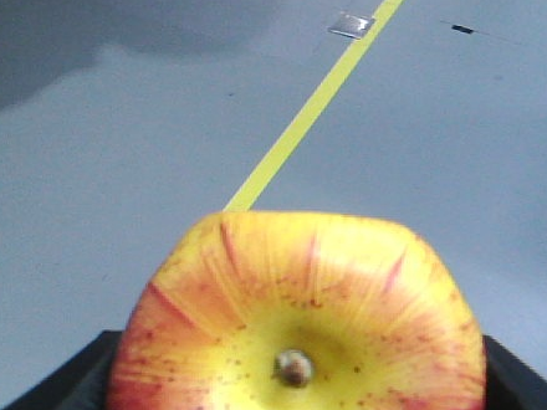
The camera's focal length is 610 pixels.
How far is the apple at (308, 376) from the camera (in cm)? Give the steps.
Real span: about 6.4 cm
Endpoints: (111, 376), (484, 376)
Span in pixels = 484 - 111 = 373 px
Distance from the camera = focal length * real span / span in pixels = 610 * 6.4 / 373 = 10.5 cm
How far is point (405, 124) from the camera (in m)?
1.677
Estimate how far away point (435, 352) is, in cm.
10.4
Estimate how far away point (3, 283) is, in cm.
139.7
